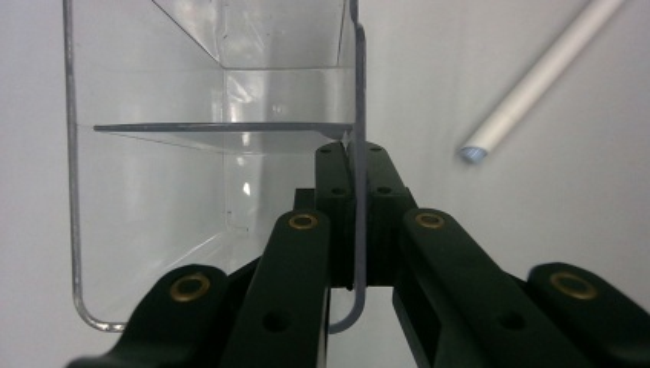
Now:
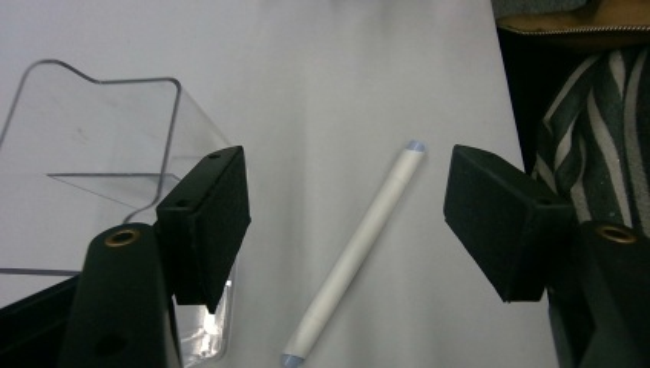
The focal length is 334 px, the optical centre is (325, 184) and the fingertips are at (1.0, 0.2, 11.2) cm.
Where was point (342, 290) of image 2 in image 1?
[538, 95]
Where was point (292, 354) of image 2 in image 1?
[480, 147]
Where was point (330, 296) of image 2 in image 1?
[529, 97]
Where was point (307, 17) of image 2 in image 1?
out of view
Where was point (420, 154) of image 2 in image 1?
out of view
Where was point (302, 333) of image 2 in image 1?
[495, 129]
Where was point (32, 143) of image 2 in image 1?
out of view
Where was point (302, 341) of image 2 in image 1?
[493, 136]
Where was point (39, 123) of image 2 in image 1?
out of view
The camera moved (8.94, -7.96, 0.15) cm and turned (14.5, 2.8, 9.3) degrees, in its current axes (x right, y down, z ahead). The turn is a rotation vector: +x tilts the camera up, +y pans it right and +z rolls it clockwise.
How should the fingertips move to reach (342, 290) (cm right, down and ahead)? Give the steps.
Same point in image 1: (538, 95)
Lens distortion: small
Corrected for the turn = (538, 95) rotated by (-14.5, -2.8, -9.3) degrees = (498, 153)
Shift in x = 498 - 342 = 156 px
Pixels from centre = 498 - 325 = 173 px
Depth = (focal length * move right - pixels from centre * move ahead) / shift = (334 * 8.94 - 173 * 0.15) / 156 = (2985.96 - 25.95) / 156 = 2960.01 / 156 = 19.0 cm
Right of the camera = (x - centre x) * depth / focal length = (342 - 325) * 19.0 / 334 = 1.0 cm
Down from the camera = (y - centre y) * depth / focal length = (290 - 184) * 19.0 / 334 = 6.0 cm
Offset = (right, down, depth) - fingertips = (1.0, 6.0, 19.0) - (1.0, 0.2, 11.2) = (0.0, 5.8, 7.8) cm
Would closing now pinch that exact spot? no
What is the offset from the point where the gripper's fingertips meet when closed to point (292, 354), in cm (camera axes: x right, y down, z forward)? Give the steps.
Same point in image 1: (480, 147)
Lens distortion: small
Corrected for the turn = (480, 147) rotated by (-14.5, -2.8, -9.3) degrees = (459, 209)
Shift in x = 459 - 292 = 167 px
Pixels from centre = 459 - 325 = 134 px
Depth = (focal length * move right - pixels from centre * move ahead) / shift = (334 * 8.94 - 134 * 0.15) / 167 = (2985.96 - 20.1) / 167 = 2965.86 / 167 = 17.8 cm
Right of the camera = (x - centre x) * depth / focal length = (292 - 325) * 17.8 / 334 = -1.8 cm
Down from the camera = (y - centre y) * depth / focal length = (354 - 184) * 17.8 / 334 = 9.1 cm
Offset = (right, down, depth) - fingertips = (-1.8, 9.1, 17.8) - (1.0, 0.2, 11.2) = (-2.8, 8.9, 6.6) cm
Would closing now pinch that exact spot? no
